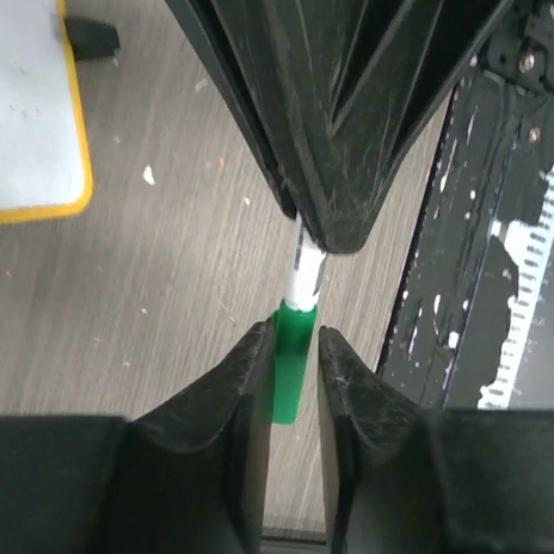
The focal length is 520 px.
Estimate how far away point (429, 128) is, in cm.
38.0
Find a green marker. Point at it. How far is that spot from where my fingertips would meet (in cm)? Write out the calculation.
Where the fingertips would meet: pixel (293, 332), depth ≈ 14.9 cm
Green marker: pixel (296, 312), depth ≈ 14.3 cm
Ahead = object depth - fingertip depth = 14.3 - 14.9 = -0.6 cm
Right of the fingertips ≈ 0.1 cm
Down from the fingertips ≈ -0.6 cm
Straight-line distance = √(ahead² + right² + down²) = √((-0.6)² + 0.1² + (-0.6)²) = 0.9 cm
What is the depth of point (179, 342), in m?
0.33
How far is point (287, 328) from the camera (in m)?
0.15
